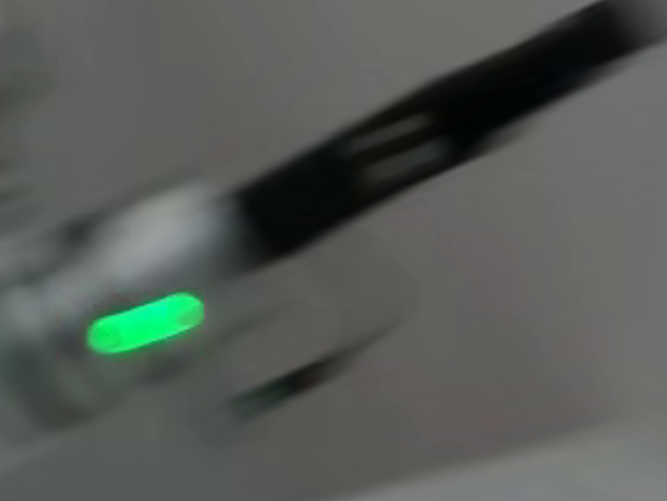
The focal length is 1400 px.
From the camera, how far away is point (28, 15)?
0.92 meters

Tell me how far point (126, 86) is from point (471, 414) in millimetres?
319

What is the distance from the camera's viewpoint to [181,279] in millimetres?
426

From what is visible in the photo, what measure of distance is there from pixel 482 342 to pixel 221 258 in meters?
0.53

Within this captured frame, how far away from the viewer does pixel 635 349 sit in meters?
0.80

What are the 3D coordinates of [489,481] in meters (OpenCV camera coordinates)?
(0.091, 0.135, 0.811)

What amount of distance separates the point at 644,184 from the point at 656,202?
1.2cm

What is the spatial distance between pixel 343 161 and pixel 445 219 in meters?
0.52

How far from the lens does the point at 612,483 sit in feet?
2.54

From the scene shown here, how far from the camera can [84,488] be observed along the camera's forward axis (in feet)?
3.16

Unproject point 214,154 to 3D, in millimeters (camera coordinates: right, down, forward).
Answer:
(-80, -64, 947)

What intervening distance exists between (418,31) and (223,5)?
0.474 ft

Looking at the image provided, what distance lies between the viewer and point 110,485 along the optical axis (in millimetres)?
966

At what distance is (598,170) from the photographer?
0.79m

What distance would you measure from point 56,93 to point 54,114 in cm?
1.4

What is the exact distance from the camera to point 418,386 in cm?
98.4

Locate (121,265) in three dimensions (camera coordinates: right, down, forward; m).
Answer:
(-0.064, 0.005, 0.429)

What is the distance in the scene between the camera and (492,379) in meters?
0.93
